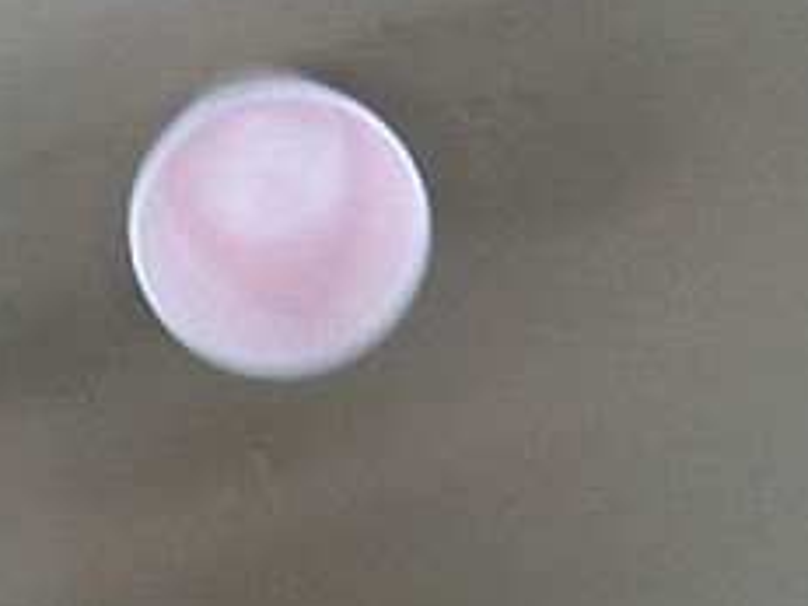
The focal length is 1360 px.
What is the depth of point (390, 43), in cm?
41.4
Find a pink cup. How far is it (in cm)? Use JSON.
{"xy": [281, 208], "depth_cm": 41.7}
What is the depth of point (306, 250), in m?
0.42
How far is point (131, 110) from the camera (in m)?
0.41
